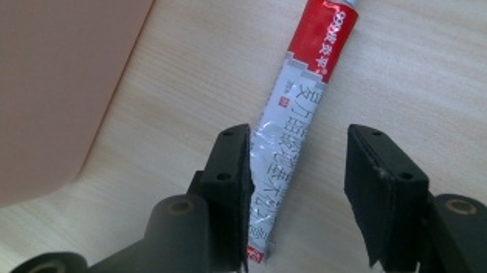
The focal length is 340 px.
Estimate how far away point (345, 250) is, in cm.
14.7
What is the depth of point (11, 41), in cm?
10.0
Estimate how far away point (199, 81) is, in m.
0.155
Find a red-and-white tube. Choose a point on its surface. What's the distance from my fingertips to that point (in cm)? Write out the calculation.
Where the fingertips would meet: pixel (295, 157), depth ≈ 11.2 cm
Red-and-white tube: pixel (331, 16), depth ≈ 12.5 cm
Ahead = object depth − fingertip depth = 12.5 − 11.2 = 1.3 cm
Right of the fingertips ≈ 1.4 cm
Down from the fingertips ≈ -5.2 cm
Distance = √(ahead² + right² + down²) = √(1.3² + 1.4² + (-5.2)²) = 5.5 cm
